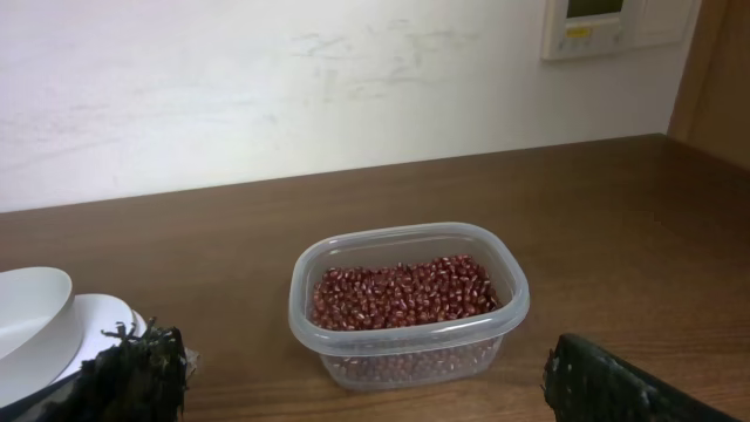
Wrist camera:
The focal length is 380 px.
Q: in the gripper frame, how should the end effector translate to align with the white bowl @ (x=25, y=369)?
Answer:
left by 215 mm, down by 115 mm
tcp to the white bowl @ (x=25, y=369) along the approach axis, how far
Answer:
98 mm
